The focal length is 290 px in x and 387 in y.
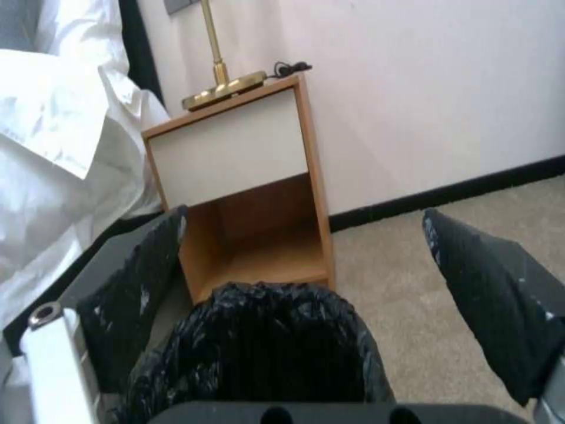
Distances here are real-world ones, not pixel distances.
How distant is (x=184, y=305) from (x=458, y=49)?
3.368 ft

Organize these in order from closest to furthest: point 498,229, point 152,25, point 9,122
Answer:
1. point 9,122
2. point 498,229
3. point 152,25

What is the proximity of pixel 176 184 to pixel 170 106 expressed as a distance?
1.254ft

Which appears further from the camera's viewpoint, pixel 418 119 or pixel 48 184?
pixel 418 119

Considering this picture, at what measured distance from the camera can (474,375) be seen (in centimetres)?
49.0

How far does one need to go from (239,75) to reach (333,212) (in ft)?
1.55

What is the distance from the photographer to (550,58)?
0.82 m

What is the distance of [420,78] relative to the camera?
0.87 m

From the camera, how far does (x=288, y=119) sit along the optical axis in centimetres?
63.4

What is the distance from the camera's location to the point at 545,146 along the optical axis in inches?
34.55

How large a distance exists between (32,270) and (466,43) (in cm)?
109.3

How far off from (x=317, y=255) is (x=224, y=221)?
16.21 inches

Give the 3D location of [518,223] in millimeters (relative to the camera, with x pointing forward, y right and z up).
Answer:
(770, 644, -22)

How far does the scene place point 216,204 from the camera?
1023 millimetres

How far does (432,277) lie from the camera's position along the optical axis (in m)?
0.71

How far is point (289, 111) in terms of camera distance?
2.060 feet

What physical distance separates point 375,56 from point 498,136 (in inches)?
17.05

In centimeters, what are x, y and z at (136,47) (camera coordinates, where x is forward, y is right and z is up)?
(89.8, -46.5, 39.2)

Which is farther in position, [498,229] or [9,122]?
[498,229]

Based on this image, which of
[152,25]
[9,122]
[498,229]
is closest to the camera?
[9,122]

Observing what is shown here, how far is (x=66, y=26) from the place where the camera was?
74.6cm

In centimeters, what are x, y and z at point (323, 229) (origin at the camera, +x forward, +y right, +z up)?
(70.9, 10.0, -3.0)

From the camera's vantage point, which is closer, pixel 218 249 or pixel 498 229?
pixel 498 229
